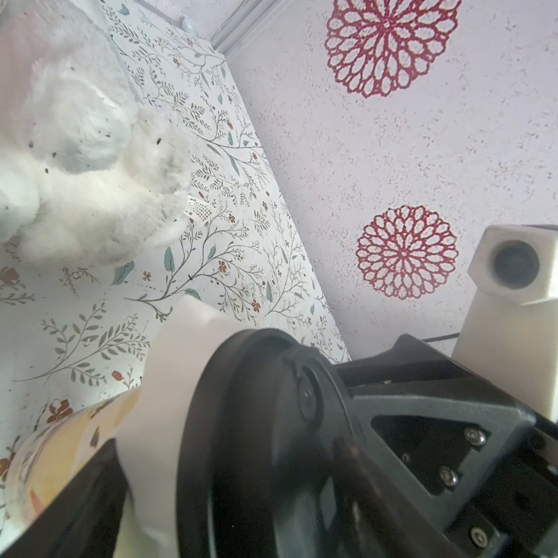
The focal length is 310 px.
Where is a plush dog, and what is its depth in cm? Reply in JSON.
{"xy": [49, 159], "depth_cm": 14.2}
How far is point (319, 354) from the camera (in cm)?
10.5
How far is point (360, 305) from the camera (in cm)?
67.5
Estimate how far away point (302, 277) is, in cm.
53.2
